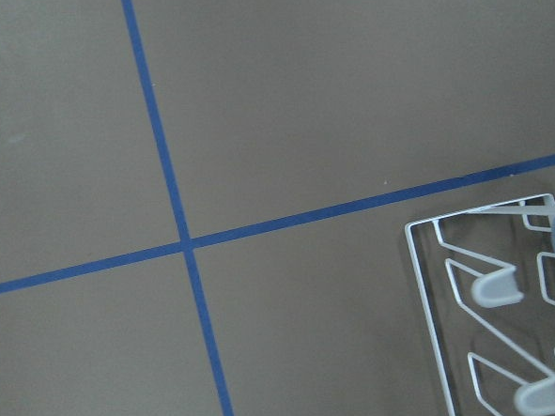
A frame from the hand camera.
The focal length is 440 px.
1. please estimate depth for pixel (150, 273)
42.4 cm
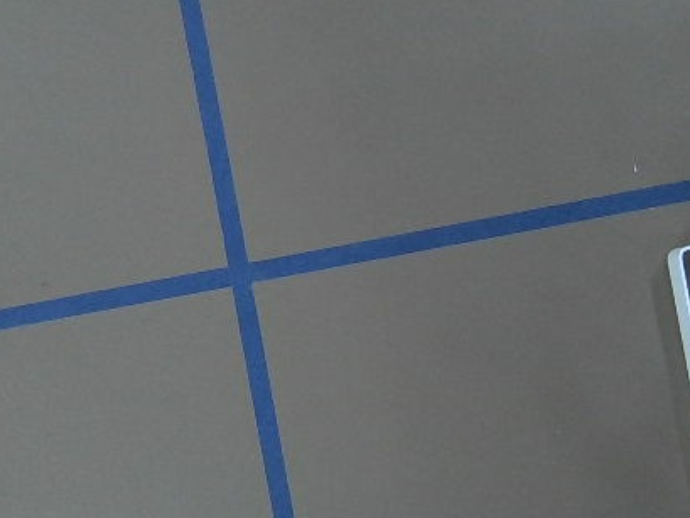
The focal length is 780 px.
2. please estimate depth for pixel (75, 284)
39.2 cm
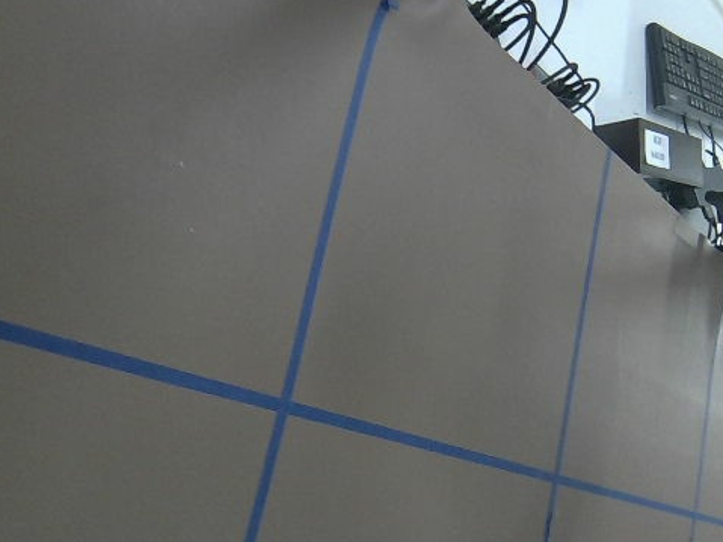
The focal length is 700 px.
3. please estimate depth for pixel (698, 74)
124.7 cm
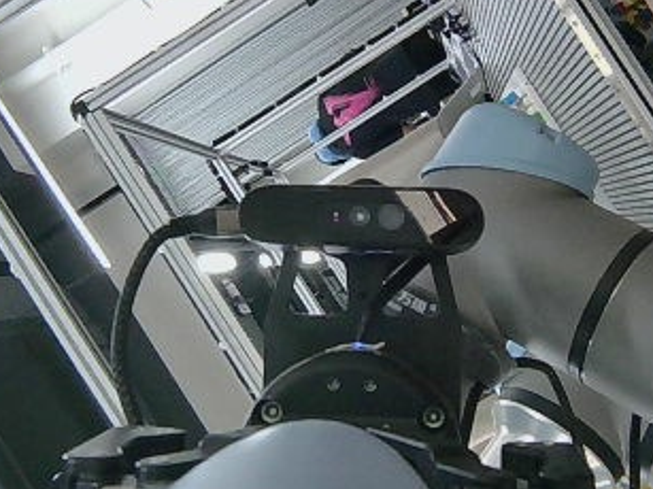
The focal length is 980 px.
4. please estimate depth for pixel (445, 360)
36.0 cm
